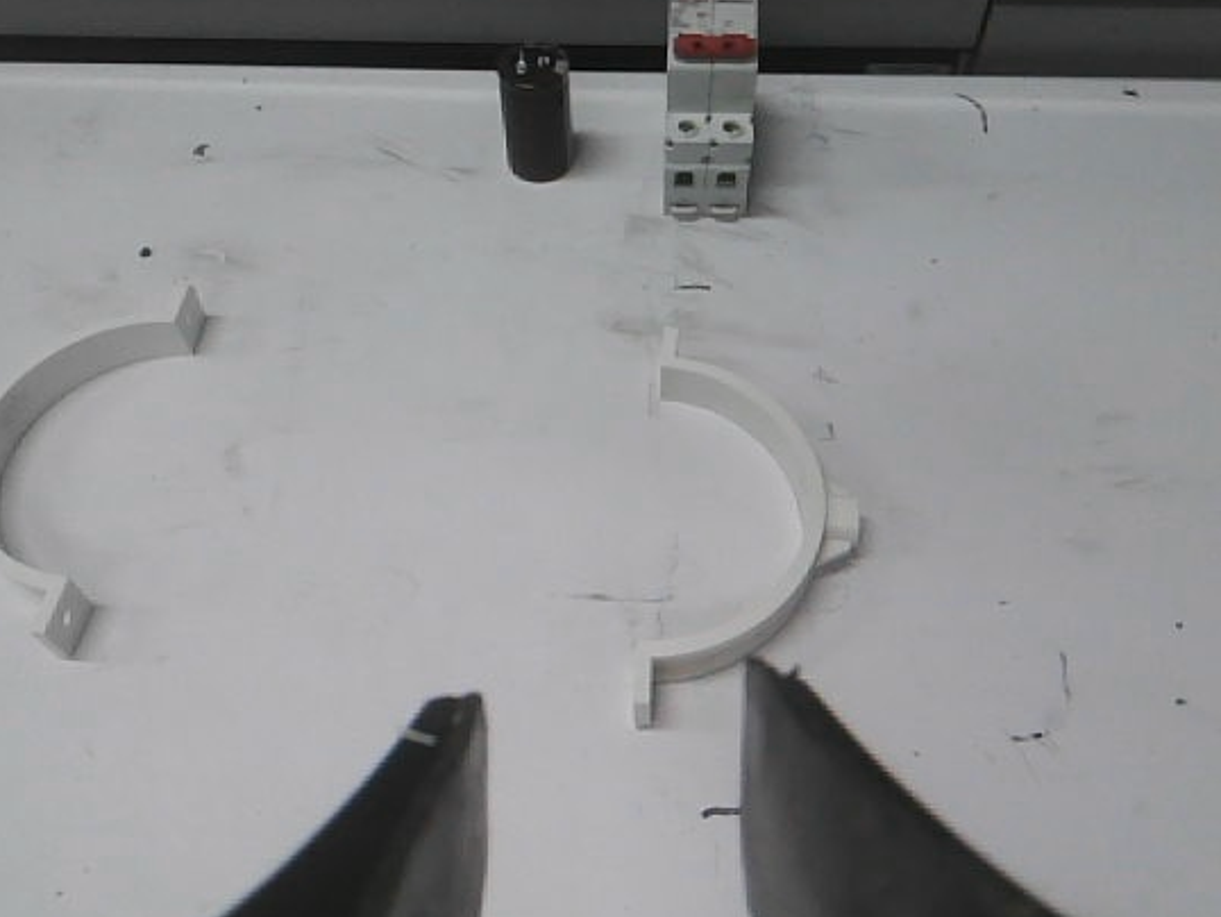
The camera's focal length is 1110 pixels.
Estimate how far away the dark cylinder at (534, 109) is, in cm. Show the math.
Physical size ≈ 5.6 cm
Opposite edges: (532, 44), (537, 180)
Apparent size = √((537 − 532)² + (180 − 44)²) = 136 px
Distance from the camera = focal length × physical size / apparent size = 1110 × 5.6 / 136 = 45.7 cm
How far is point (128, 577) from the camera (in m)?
0.39
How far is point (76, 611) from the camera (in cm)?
37.4
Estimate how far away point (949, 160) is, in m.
0.50
